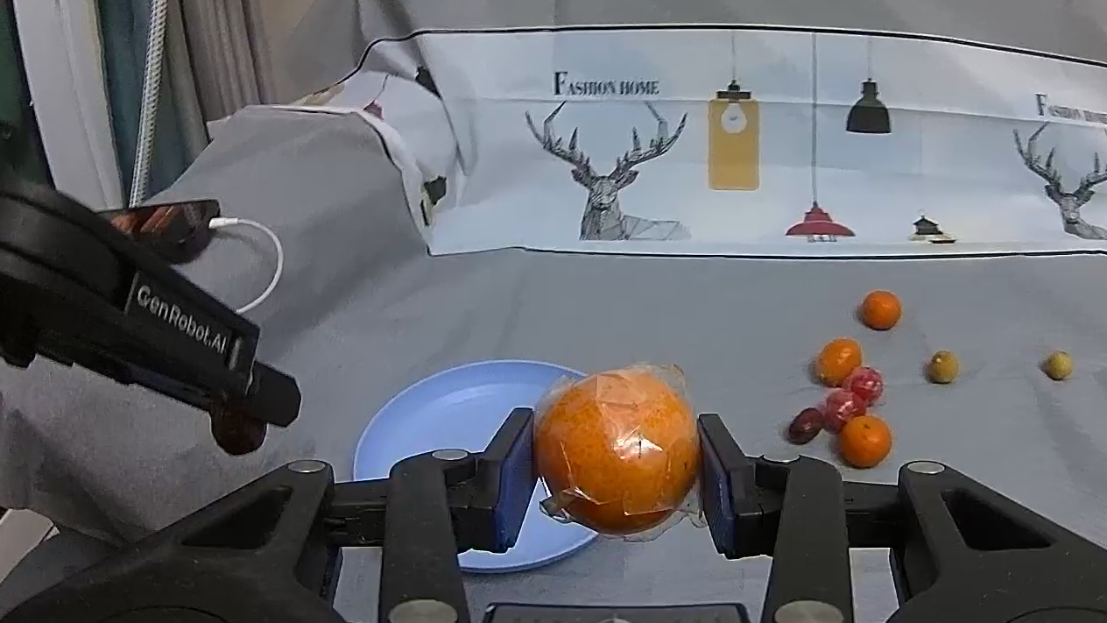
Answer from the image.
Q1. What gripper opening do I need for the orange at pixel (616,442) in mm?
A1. ~30 mm

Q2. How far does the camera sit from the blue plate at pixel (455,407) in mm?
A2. ~485 mm

